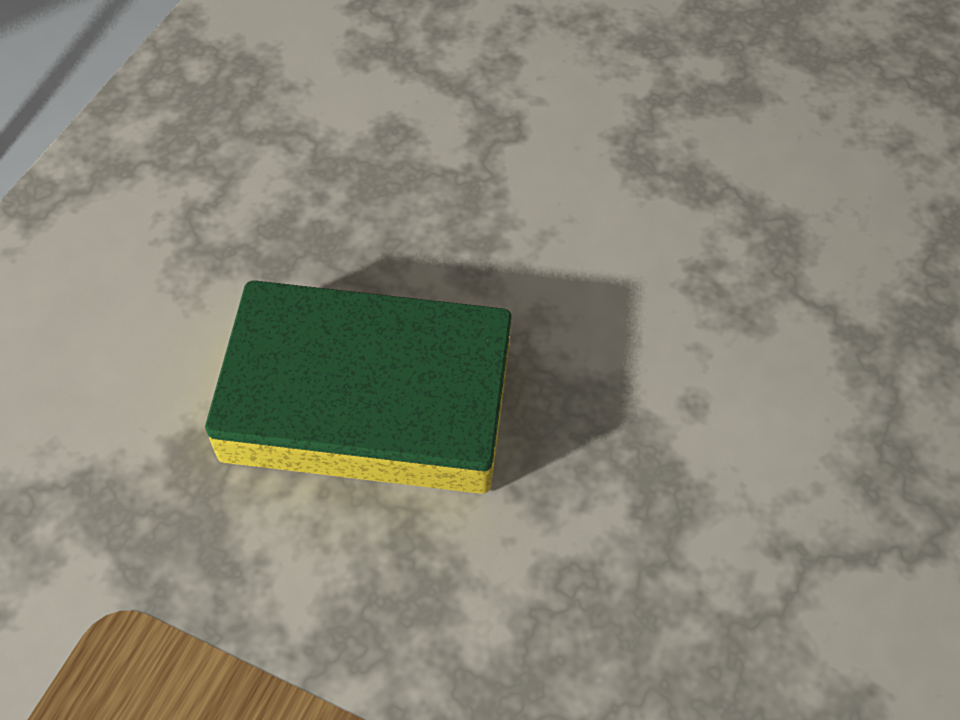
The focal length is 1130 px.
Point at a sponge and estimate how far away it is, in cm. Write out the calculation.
Location: (362, 386)
Opposite edges: (221, 368), (501, 402)
Size in pixels = sqrt((501 - 221)**2 + (402 - 368)**2) = 282 px
Actual size ~ 9.9 cm
Depth = focal length * actual size / size in pixels = 1130 * 9.9 / 282 = 39.7 cm
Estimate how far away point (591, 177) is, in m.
0.477
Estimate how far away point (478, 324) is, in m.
0.407
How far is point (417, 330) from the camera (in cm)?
40.6
